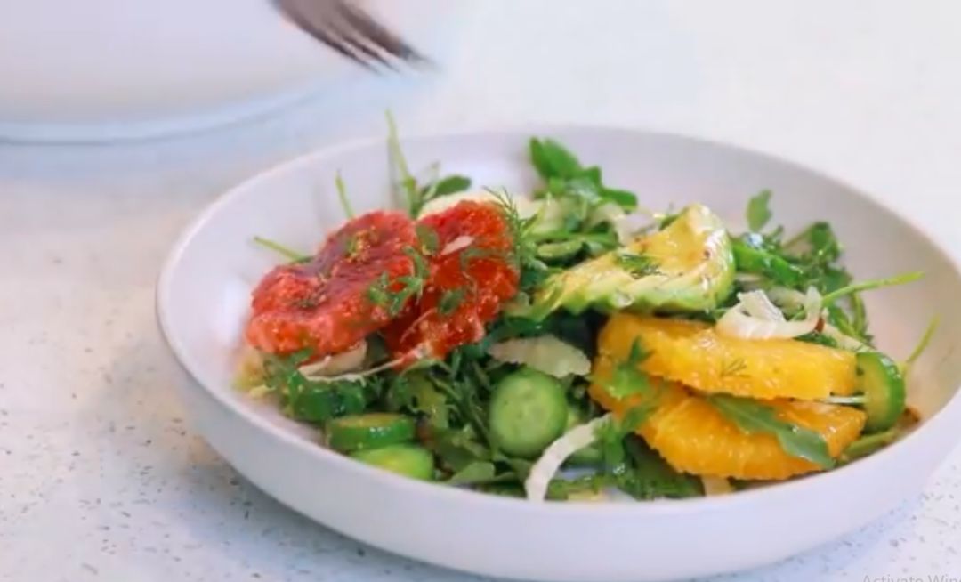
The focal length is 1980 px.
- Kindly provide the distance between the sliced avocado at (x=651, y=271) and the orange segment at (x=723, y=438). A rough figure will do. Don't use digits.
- sixty-seven millimetres
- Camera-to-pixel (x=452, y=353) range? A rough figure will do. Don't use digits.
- five hundred fifty-three millimetres
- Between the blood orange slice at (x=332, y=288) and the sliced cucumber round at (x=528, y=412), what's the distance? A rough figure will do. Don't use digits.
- seventy-seven millimetres
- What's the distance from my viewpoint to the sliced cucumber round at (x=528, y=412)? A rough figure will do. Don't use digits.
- five hundred thirty-seven millimetres
